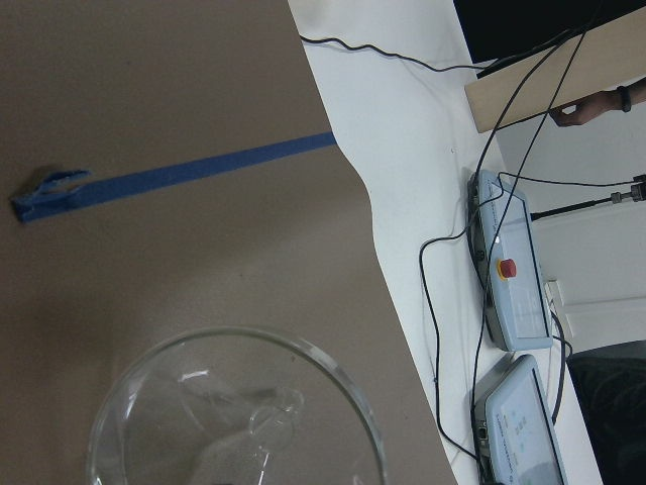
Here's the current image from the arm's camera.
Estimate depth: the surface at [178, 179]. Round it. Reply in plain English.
Its depth is about 24 cm.
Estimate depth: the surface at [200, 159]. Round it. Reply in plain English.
Its depth is about 25 cm.
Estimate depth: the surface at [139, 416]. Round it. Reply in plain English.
Its depth is about 20 cm.
